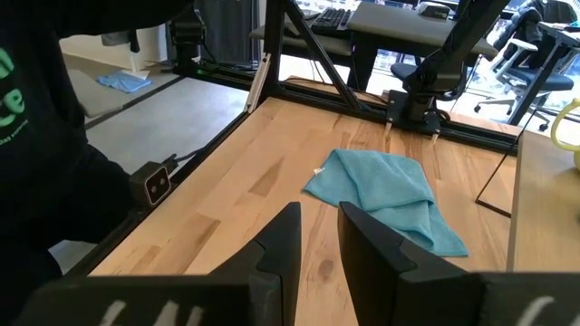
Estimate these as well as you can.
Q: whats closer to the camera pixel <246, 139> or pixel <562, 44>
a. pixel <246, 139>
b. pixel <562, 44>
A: a
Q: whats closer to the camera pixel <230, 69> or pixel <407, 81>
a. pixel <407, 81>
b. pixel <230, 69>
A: a
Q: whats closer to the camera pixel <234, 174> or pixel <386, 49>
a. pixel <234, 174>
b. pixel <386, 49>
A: a
